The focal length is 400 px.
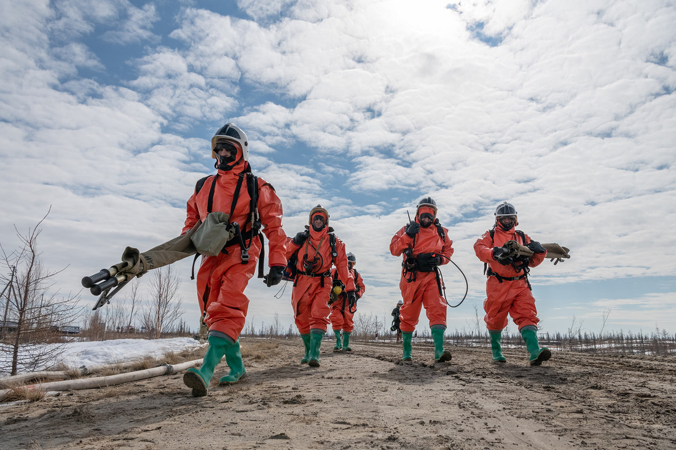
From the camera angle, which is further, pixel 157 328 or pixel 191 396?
pixel 157 328

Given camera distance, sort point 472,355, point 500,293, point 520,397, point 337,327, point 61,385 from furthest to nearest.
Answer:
point 337,327, point 472,355, point 500,293, point 61,385, point 520,397

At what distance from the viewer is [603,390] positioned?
3832mm

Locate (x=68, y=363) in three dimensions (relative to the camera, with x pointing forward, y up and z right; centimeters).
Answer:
(869, -298, -581)

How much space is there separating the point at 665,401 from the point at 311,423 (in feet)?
9.66

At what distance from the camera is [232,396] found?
3.57 metres

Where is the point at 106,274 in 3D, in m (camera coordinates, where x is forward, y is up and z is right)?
(3.16, -0.39, -1.82)

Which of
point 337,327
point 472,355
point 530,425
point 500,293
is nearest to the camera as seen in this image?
point 530,425

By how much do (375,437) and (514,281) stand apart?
503 centimetres

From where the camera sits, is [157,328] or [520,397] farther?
[157,328]

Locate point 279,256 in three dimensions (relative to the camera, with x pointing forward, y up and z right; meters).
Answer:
(4.65, -0.36, -0.68)

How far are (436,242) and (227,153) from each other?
4.03 metres

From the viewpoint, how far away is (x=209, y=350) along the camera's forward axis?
3789 millimetres

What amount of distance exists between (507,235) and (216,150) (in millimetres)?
5146

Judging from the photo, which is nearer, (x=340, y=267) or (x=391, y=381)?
(x=391, y=381)

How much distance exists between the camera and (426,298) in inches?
268

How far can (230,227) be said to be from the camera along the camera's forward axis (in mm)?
4098

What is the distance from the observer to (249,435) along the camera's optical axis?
7.89 ft

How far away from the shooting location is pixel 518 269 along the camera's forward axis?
259 inches

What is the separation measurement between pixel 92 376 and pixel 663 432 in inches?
274

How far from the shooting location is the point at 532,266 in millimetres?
6789

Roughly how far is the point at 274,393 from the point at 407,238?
4.14 metres

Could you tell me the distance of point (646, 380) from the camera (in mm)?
4406
